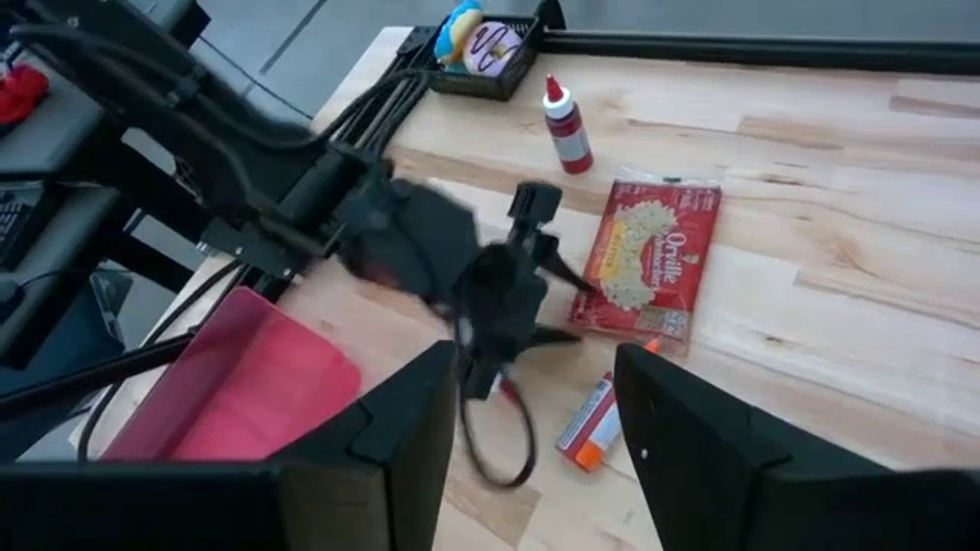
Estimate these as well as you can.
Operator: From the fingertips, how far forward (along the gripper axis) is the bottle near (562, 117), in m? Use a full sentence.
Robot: The fingertips would come level with the bottle near (562, 117) after a forward move of 0.414 m.
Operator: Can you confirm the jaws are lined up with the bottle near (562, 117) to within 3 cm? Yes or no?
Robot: No
